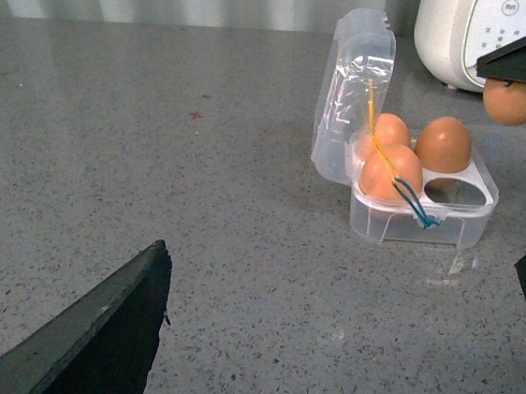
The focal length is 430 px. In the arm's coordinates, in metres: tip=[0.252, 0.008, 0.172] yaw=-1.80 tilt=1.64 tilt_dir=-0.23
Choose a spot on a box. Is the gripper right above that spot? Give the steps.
Box: pixel (363, 49)
Going straight down, the gripper lands: below the image
Error right in the image ≈ 0.023 m
Error up in the image ≈ 0.161 m
Image right, in the arm's axes = (cos(yaw), sin(yaw)) = (cos(-1.80), sin(-1.80)) = (-0.227, -0.974)
Image up, in the arm's axes = (-sin(yaw), cos(yaw)) = (0.974, -0.227)
Move = error right · image right + error up · image up = 0.023 · (-0.227, -0.974) + 0.161 · (0.974, -0.227) = (0.152, -0.059) m
Goal = tip + move = (0.252, 0.008) + (0.152, -0.059) = (0.404, -0.051) m
Distance to move = √(0.152² + (-0.059)²) = 0.163 m
Lined up (within 0.02 m)? 0.163 ≥ 0.02, so no
